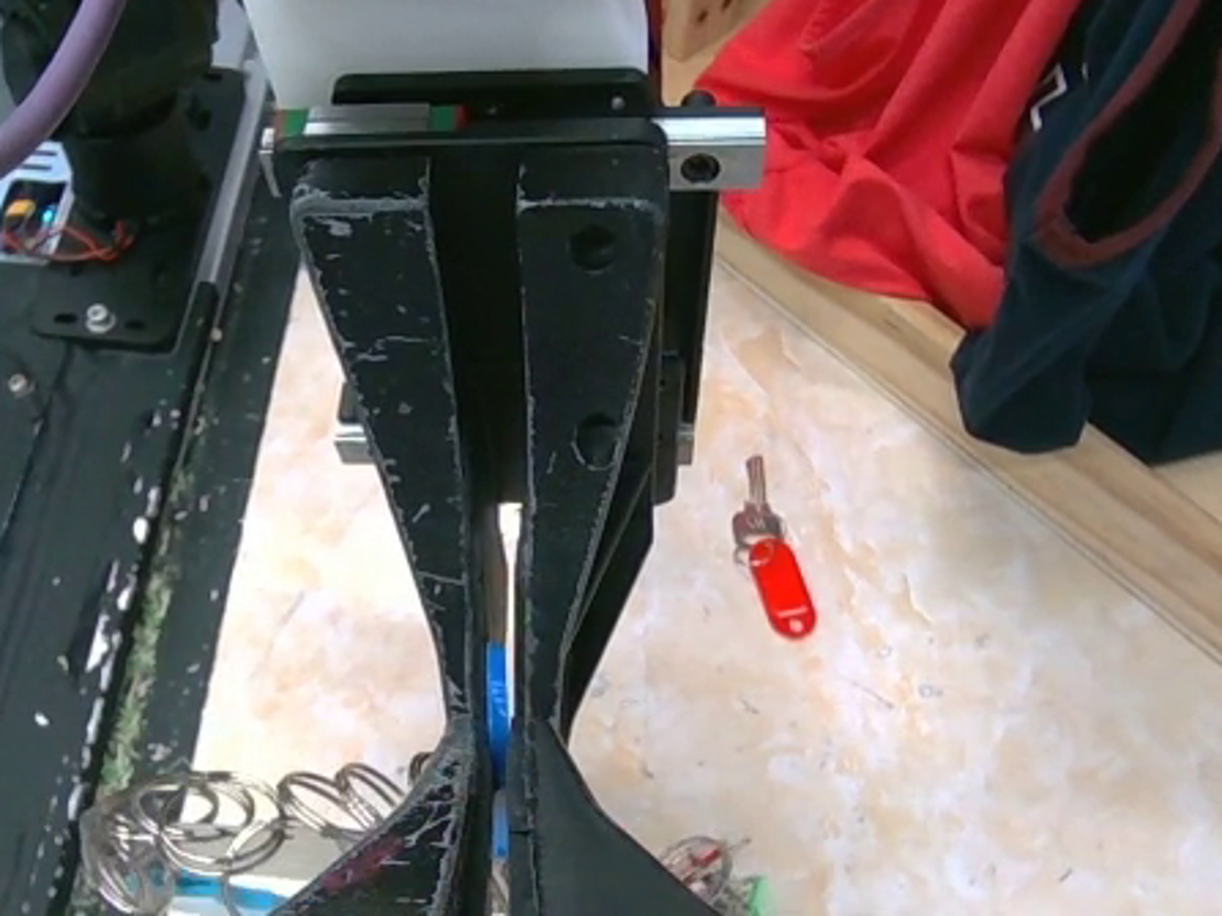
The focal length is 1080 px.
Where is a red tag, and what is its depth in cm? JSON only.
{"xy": [772, 561], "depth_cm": 48.9}
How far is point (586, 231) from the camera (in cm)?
15.7
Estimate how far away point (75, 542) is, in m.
0.477
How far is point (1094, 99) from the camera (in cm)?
34.0
